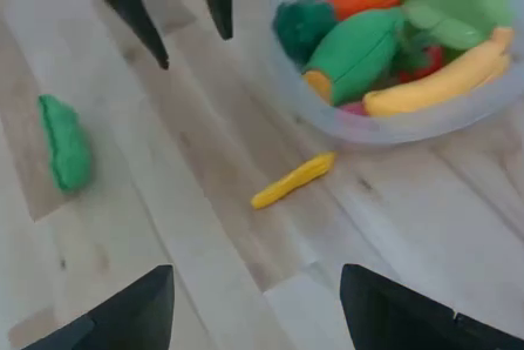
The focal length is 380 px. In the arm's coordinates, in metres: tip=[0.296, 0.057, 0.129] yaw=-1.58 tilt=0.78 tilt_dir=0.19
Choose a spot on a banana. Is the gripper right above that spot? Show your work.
Banana: at (439, 80)
Spot straight below the gripper: (284, 333)
Offset right in the picture ≈ 0.111 m
Offset up in the picture ≈ 0.152 m
Picture right, in the arm's axes = (cos(yaw), sin(yaw)) = (cos(-1.58), sin(-1.58)) = (-0.009, -1.000)
Picture up, in the arm's axes = (-sin(yaw), cos(yaw)) = (1.000, -0.009)
Move = offset right × picture right + offset up × picture up = 0.111 × (-0.009, -1.000) + 0.152 × (1.000, -0.009) = (0.151, -0.112) m
Goal = tip + move = (0.296, 0.057) + (0.151, -0.112) = (0.447, -0.055) m
Distance to move = √(0.151² + (-0.112)²) = 0.188 m
Lined up (within 0.02 m)? 0.188 ≥ 0.02, so no
